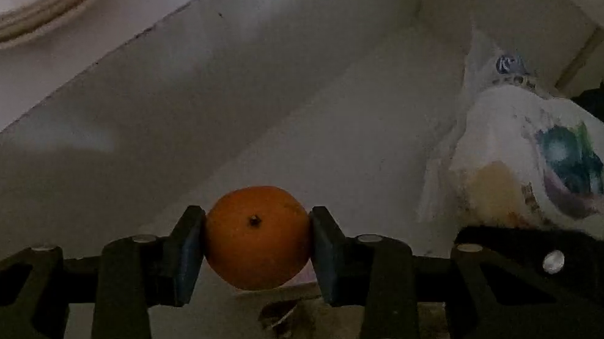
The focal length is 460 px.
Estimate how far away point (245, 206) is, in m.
0.143
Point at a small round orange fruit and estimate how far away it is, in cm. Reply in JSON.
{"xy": [255, 239], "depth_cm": 13.7}
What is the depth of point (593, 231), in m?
0.115
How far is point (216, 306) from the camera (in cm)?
19.2
